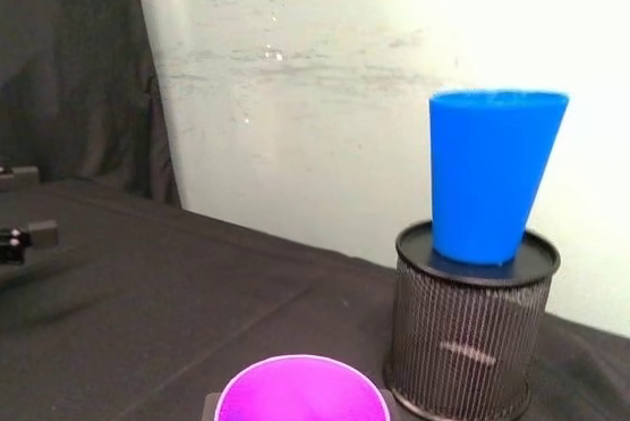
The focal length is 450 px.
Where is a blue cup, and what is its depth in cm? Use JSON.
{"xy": [492, 136], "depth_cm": 20.0}
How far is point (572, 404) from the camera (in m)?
0.267
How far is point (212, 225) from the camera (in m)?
0.566
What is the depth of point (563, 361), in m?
0.299
